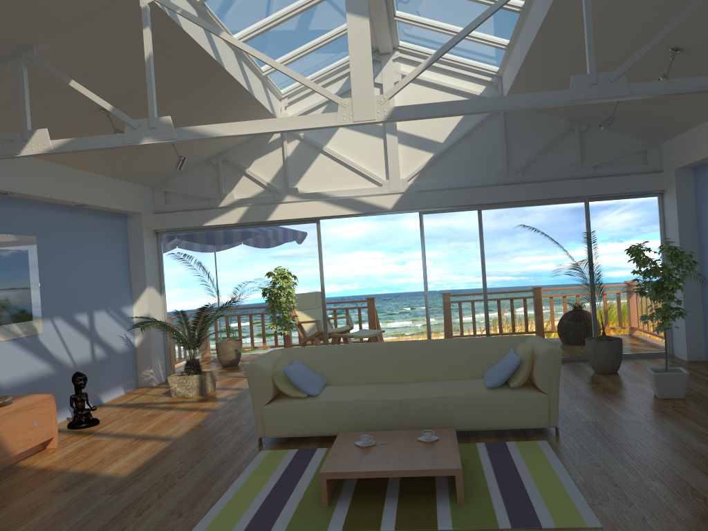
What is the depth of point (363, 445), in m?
3.918
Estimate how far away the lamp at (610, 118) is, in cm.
625.0
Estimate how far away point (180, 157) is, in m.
6.720
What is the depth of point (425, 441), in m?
3.926
